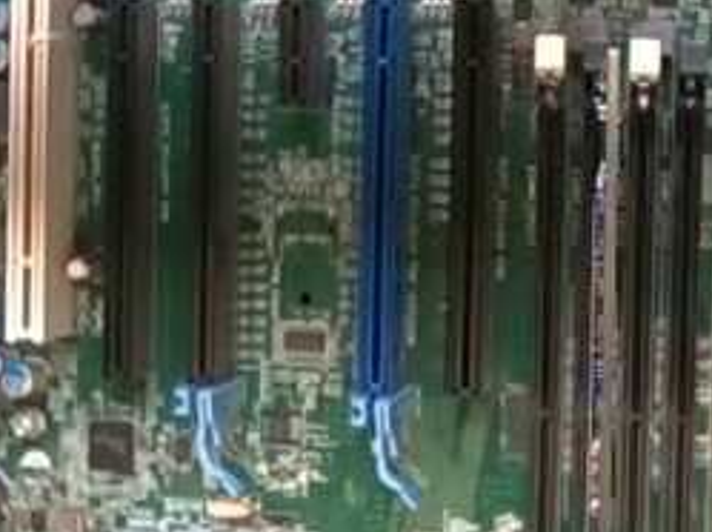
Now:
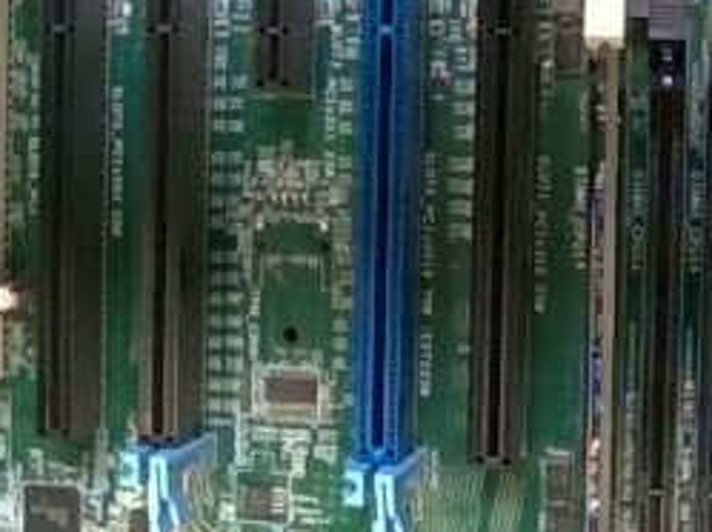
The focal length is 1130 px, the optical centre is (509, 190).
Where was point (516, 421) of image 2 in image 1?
[482, 362]
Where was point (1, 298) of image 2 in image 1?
[76, 270]
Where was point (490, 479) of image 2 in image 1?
[462, 407]
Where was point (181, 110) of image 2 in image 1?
[220, 122]
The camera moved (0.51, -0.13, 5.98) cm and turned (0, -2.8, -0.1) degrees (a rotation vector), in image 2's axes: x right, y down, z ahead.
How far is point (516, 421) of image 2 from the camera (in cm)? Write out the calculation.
Match in image 1: (482, 362)
Lens distortion: small
Without the rotation = (482, 362) rotated by (0, 2.8, 0.1) degrees = (537, 362)
Disparity in y = 362 − 421 = -59 px
Pixels from centre = 362 − 190 = 172 px
Depth = (focal length × move down − pixels from centre × move ahead) ÷ disparity = (1130 × (-0.13) − 172 × 5.98) ÷ (-59) = (-146.9 − 1028.56) ÷ (-59) = -1175.46 ÷ (-59) = 19.9 cm
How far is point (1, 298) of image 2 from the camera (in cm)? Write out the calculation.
Match in image 1: (76, 270)
Lens distortion: small
Without the rotation = (76, 270) rotated by (0, 2.8, 0.1) degrees = (138, 268)
Disparity in x = 138 − 1 = 137 px
Pixels from centre = 138 − 509 = -371 px
Depth = (focal length × move right − pixels from centre × move ahead) ÷ disparity = (1130 × 0.51 − (-371) × 5.98) ÷ 137 = (576.3 − (-2218.58)) ÷ 137 = 2794.88 ÷ 137 = 20.4 cm
